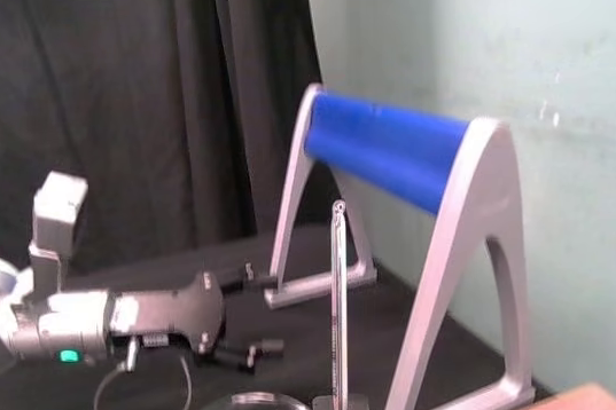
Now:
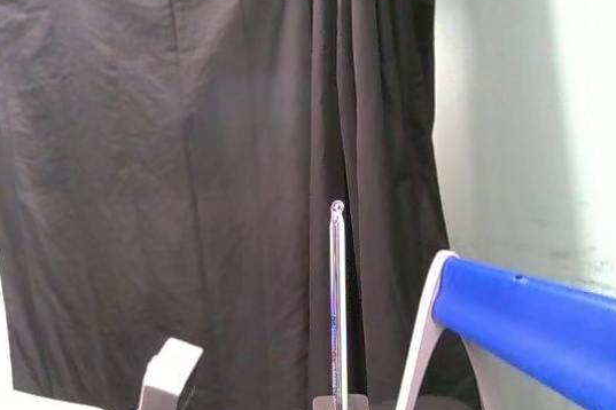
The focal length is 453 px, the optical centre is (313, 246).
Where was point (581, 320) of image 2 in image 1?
[416, 137]
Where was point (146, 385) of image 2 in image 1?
[37, 216]
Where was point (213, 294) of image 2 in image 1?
[83, 148]
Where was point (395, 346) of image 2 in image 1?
[275, 186]
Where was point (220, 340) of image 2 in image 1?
[99, 198]
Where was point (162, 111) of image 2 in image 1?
out of view
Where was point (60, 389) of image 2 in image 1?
out of view
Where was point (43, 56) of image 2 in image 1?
out of view
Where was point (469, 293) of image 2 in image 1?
[335, 125]
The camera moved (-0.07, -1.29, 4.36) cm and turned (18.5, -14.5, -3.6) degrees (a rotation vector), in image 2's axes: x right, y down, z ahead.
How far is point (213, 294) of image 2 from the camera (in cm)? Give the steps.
In image 1: (83, 148)
Lens distortion: small
With the camera's turn undone = (83, 148) rotated by (-18.5, 14.5, 3.6) degrees = (218, 289)
Disparity in x = 218 - 213 = 5 px, too small to triangulate
Depth ≈ 127.3 cm
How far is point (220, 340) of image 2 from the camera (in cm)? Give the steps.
In image 1: (99, 198)
Lens distortion: small
With the camera's turn undone = (99, 198) rotated by (-18.5, 14.5, 3.6) degrees = (224, 335)
Disparity in y = 335 - 340 = -5 px, too small to triangulate
Depth ≈ 127.9 cm
